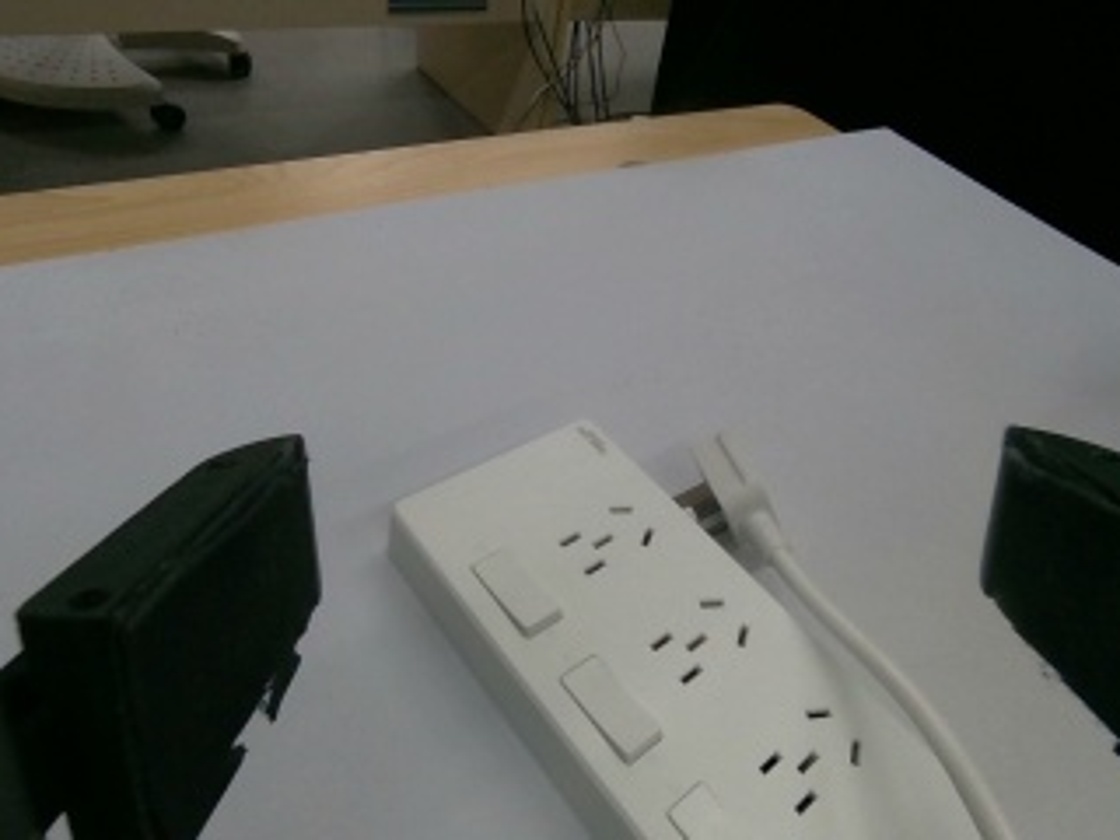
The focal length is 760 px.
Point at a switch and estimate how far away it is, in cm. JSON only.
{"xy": [617, 715], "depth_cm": 20.4}
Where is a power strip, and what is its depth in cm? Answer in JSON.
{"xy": [712, 729], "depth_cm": 20.8}
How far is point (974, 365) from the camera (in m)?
0.41
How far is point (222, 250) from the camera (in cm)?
36.3
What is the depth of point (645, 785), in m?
0.19
